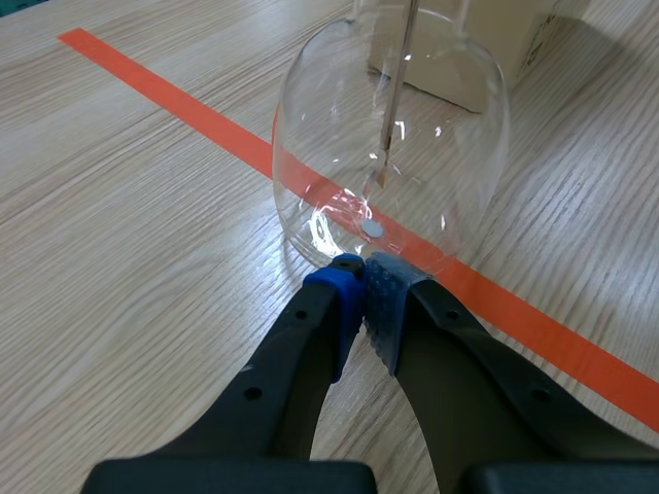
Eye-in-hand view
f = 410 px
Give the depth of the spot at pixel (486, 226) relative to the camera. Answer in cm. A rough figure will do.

21

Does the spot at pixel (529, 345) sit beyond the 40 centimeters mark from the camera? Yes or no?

No.

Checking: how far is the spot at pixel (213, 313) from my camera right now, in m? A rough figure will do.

0.18

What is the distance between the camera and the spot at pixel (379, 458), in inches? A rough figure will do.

6

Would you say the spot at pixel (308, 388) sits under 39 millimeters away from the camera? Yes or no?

No.

